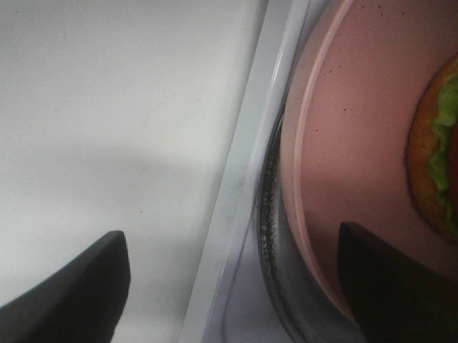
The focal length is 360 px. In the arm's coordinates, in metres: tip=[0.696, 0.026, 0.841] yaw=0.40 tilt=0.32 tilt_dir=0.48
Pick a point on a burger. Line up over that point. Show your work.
Burger: pixel (433, 138)
Going straight down, the gripper lands at: (173, 160)
Offset right in the image ≈ 0.100 m
Offset up in the image ≈ 0.027 m
Image right, in the arm's axes = (cos(yaw), sin(yaw)) = (cos(0.40), sin(0.40)) = (0.921, 0.389)
Image up, in the arm's axes = (-sin(yaw), cos(yaw)) = (-0.389, 0.921)
Move = offset right × image right + offset up × image up = 0.100 × (0.921, 0.389) + 0.027 × (-0.389, 0.921) = (0.082, 0.064) m
New position = tip + move = (0.696, 0.026) + (0.082, 0.064) = (0.778, 0.090) m
Distance to move = √(0.082² + 0.064²) = 0.104 m
Lined up already (within 0.02 m)? 0.104 ≥ 0.02, so no
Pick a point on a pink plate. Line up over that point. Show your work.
Pink plate: pixel (373, 55)
Going straight down, the gripper lands at: (173, 160)
Offset right in the image ≈ 0.081 m
Offset up in the image ≈ 0.061 m
Image right, in the arm's axes = (cos(yaw), sin(yaw)) = (cos(0.40), sin(0.40)) = (0.921, 0.389)
Image up, in the arm's axes = (-sin(yaw), cos(yaw)) = (-0.389, 0.921)
Move = offset right × image right + offset up × image up = 0.081 × (0.921, 0.389) + 0.061 × (-0.389, 0.921) = (0.051, 0.088) m
New position = tip + move = (0.696, 0.026) + (0.051, 0.088) = (0.747, 0.114) m
Distance to move = √(0.051² + 0.088²) = 0.102 m
Lined up already (within 0.02 m)? 0.102 ≥ 0.02, so no
